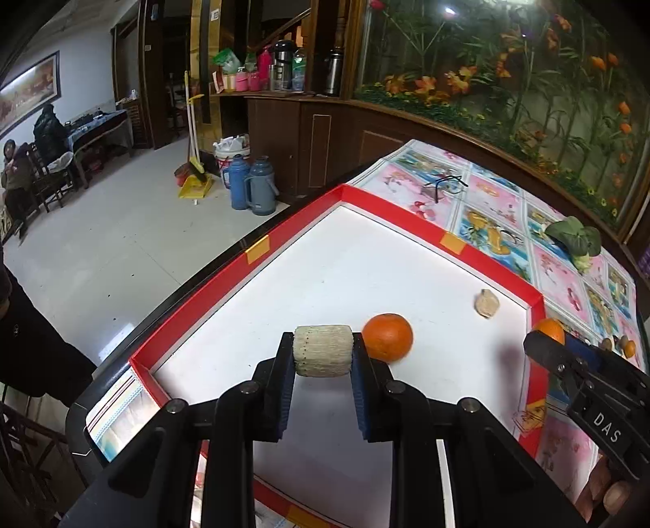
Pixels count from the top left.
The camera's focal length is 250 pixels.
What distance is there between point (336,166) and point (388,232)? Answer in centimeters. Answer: Around 130.4 centimeters
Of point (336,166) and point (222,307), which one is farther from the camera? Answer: Point (336,166)
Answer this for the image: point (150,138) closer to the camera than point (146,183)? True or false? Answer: False
